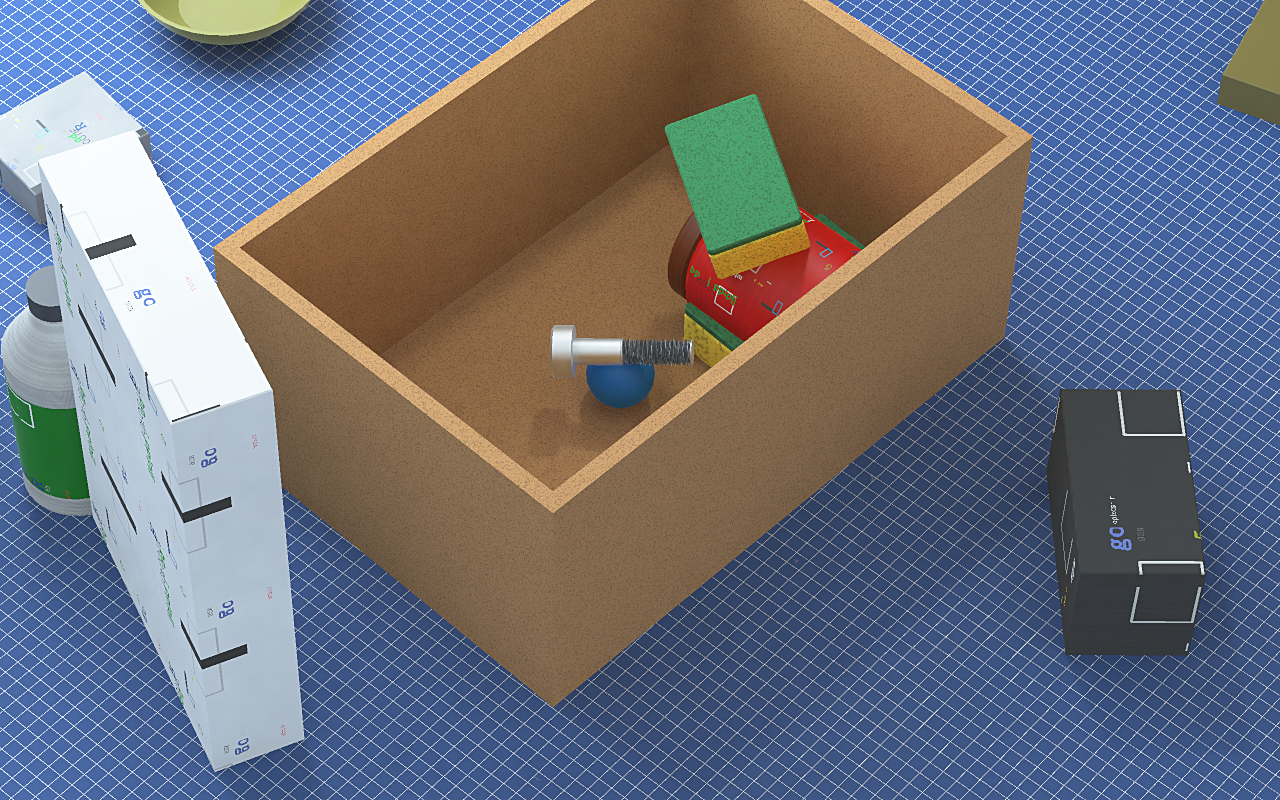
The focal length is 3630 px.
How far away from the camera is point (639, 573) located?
1.965 m

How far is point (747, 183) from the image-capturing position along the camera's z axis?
2.055m

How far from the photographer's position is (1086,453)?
6.576ft

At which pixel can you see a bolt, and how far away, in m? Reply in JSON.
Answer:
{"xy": [611, 351], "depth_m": 2.073}

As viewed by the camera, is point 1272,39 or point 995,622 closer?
point 995,622

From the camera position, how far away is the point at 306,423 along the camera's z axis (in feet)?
6.572

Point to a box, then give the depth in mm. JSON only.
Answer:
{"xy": [176, 447], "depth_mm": 1738}

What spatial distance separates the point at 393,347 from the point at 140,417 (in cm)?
35.9

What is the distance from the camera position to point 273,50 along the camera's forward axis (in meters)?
2.305

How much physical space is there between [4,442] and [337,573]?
217 mm

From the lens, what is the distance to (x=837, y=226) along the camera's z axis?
7.076 ft

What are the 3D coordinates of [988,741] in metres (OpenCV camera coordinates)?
(0.189, 0.185, 1.969)

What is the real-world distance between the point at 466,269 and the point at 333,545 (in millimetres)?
205

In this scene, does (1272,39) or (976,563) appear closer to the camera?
(976,563)

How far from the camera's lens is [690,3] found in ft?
7.142

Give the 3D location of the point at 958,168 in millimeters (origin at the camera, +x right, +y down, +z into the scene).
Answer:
(183, -133, 2080)

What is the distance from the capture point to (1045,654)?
6.588ft

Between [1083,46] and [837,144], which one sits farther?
[1083,46]

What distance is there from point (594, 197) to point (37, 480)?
396 mm
